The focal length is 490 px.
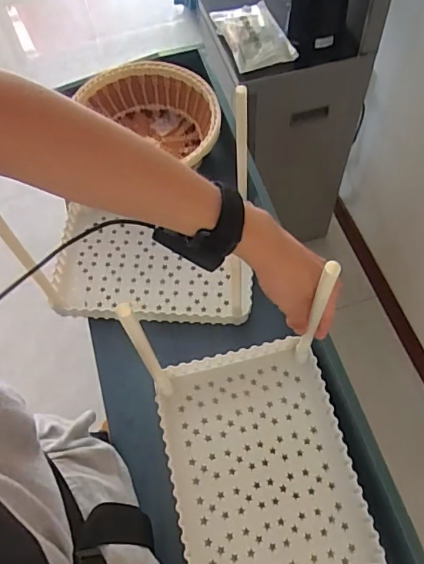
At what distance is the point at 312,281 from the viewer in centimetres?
43.8

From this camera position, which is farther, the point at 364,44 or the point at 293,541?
the point at 364,44

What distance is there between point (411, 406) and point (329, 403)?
3.667 feet

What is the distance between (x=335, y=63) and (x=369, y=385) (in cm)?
104.6

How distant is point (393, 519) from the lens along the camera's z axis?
1.638 ft

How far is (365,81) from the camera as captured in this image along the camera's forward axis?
1.126 metres

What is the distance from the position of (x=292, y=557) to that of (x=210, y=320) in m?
0.307

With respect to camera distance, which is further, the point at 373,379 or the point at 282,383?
the point at 373,379

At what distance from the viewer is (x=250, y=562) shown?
530mm

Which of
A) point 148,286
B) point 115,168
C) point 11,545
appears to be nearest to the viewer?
point 11,545

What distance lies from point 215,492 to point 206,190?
363 mm

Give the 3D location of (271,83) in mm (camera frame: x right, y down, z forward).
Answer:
(134, -444, 1095)

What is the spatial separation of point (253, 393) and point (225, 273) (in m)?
0.200

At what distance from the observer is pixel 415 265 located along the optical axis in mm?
1559

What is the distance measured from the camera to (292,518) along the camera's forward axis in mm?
552

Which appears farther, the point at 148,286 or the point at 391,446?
the point at 391,446

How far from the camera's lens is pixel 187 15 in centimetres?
240.7

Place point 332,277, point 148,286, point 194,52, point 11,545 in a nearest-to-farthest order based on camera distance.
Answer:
point 11,545
point 332,277
point 148,286
point 194,52

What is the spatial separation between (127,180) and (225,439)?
36.2 cm

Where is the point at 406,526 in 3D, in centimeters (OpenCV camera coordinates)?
(19.8, 24.9, 49.0)

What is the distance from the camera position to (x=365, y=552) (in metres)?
0.521

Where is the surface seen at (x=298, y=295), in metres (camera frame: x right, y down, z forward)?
(0.081, 0.013, 0.455)

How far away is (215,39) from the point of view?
3.758ft
